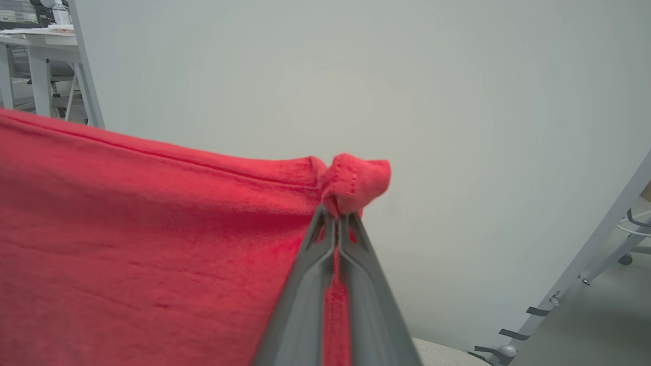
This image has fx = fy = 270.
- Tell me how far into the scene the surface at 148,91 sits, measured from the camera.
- Its depth is about 25.0 inches.
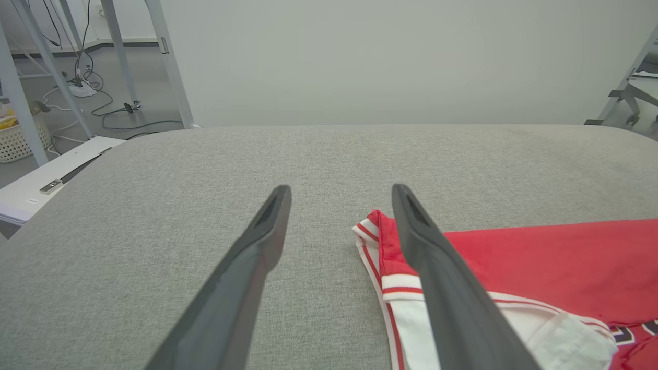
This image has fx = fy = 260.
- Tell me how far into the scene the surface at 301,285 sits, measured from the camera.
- Its depth is about 8.2 inches.
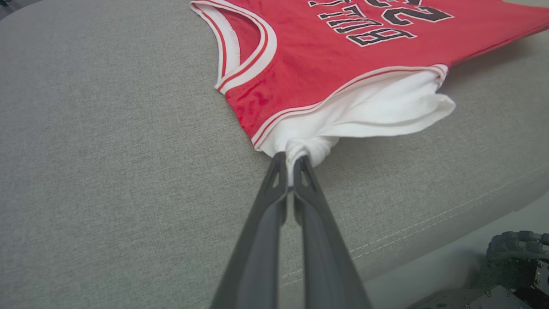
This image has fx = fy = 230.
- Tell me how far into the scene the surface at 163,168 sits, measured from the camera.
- Its depth is about 7.7 inches.
